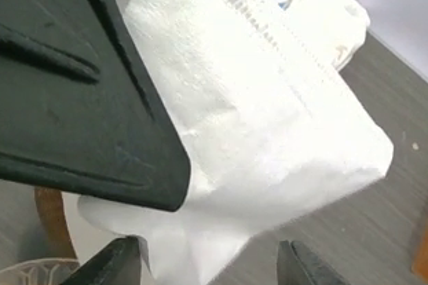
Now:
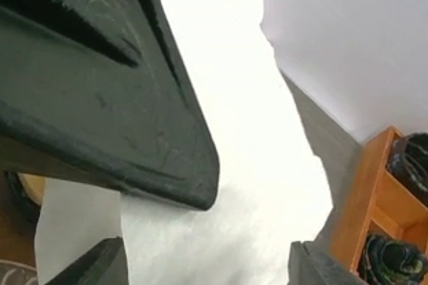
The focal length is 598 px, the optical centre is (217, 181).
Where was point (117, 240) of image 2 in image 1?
moved
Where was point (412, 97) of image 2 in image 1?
out of view
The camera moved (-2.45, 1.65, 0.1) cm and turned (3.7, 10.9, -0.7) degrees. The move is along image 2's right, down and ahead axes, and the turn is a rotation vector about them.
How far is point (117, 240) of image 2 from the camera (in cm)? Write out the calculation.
Match in image 1: it moved, so can't triangulate
Estimated depth ≈ 13.5 cm
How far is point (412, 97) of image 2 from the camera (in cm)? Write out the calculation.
Match in image 1: out of view, so can't triangulate
Estimated depth ≈ 73.8 cm
